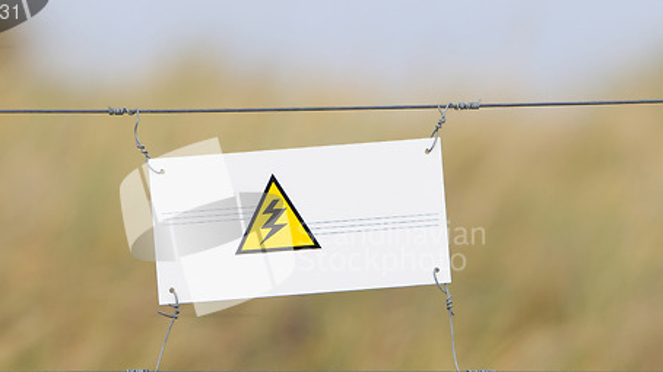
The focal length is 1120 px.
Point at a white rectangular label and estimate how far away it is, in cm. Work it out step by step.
Pixel: (300, 221)
Edge pixels: (156, 232), (443, 209)
Span in the image = √((443 - 156)² + (232 - 209)²) = 288 px
True span ≈ 19.8 cm
Distance from the camera = focal length · true span / span in the image = 1120 · 19.8 / 288 = 77.0 cm
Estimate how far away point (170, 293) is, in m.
0.775
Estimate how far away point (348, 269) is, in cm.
77.4
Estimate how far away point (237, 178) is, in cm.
77.6
